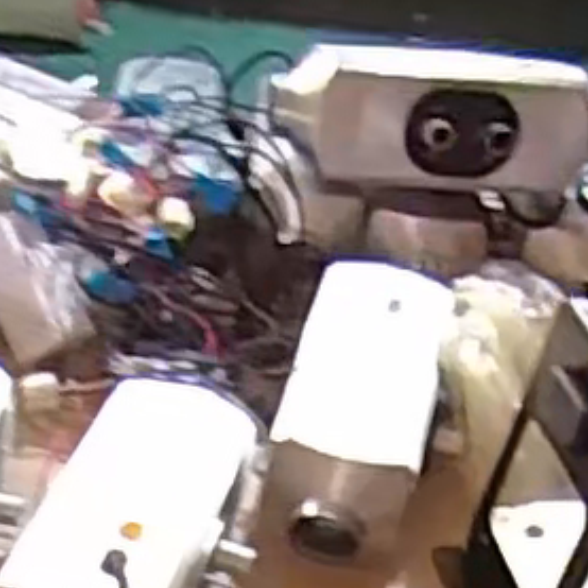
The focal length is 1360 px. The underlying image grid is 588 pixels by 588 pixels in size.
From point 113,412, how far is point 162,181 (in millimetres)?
333

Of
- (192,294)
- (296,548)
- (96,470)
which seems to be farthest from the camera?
(192,294)

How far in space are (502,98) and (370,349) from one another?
0.275m

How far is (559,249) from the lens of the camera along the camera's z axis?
137.4 cm

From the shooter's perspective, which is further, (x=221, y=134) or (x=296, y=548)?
(x=221, y=134)

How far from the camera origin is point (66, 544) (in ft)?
2.981

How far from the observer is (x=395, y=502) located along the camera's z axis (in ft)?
3.506

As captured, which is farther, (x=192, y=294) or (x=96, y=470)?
(x=192, y=294)

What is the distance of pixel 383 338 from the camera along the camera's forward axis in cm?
121.0

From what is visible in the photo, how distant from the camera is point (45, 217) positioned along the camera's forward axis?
122.3 cm

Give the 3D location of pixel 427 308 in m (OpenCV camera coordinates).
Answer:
(0.115, 0.014, 1.206)

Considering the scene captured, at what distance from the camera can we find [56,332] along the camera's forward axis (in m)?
1.213

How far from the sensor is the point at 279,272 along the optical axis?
4.450 feet

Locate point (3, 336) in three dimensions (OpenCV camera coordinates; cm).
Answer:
(-26.8, 3.9, 123.8)

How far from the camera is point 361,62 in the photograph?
1.277 m

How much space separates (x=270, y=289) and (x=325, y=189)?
116 millimetres

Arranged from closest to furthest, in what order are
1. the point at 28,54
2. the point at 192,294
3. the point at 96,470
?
the point at 96,470
the point at 192,294
the point at 28,54

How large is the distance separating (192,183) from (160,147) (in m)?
0.047

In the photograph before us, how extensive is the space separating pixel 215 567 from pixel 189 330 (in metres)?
0.280

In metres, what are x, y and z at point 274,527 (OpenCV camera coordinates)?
(-0.015, 0.189, 1.097)

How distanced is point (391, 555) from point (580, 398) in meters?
0.230

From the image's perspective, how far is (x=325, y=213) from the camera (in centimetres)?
133.3
